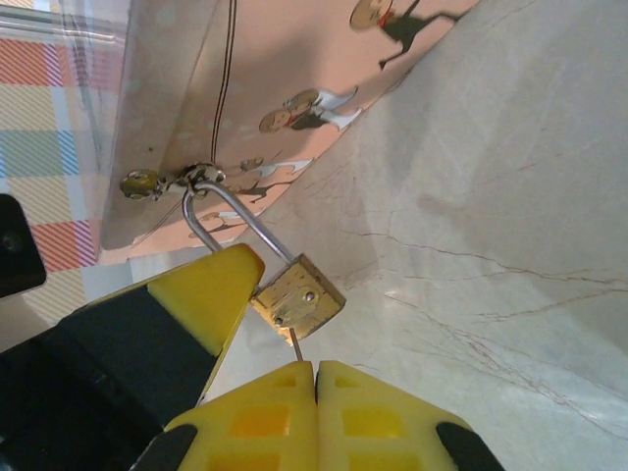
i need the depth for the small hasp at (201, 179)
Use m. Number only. 0.143
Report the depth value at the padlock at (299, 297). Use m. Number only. 0.147
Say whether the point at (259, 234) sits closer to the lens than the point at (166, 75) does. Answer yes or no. No
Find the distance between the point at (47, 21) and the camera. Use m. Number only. 0.718
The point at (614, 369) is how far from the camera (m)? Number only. 0.090
